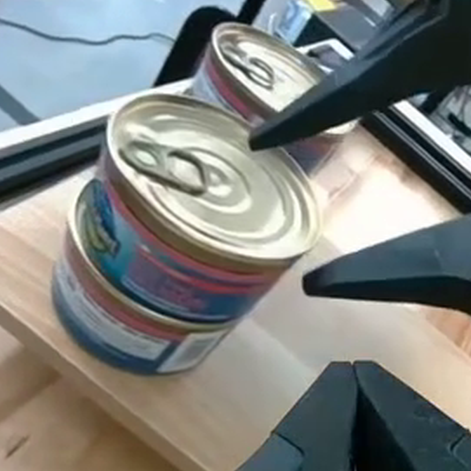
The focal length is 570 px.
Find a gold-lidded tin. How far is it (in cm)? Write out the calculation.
Location: (204, 205)
Edges: (104, 145), (276, 279)
Span in pixels = sqrt((276 - 104)^2 + (279 - 145)^2) = 218 px
Real span ≈ 7.5 cm
Distance from the camera = focal length * real span / span in pixels = 570 * 7.5 / 218 = 19.6 cm
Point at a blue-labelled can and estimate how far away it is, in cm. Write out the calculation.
Location: (141, 341)
Edges: (60, 257), (192, 367)
Span in pixels = sqrt((192 - 60)^2 + (367 - 257)^2) = 172 px
Real span ≈ 6.9 cm
Distance from the camera = focal length * real span / span in pixels = 570 * 6.9 / 172 = 22.9 cm
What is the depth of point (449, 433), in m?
0.073
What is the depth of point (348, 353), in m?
0.317
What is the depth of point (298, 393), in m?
0.278
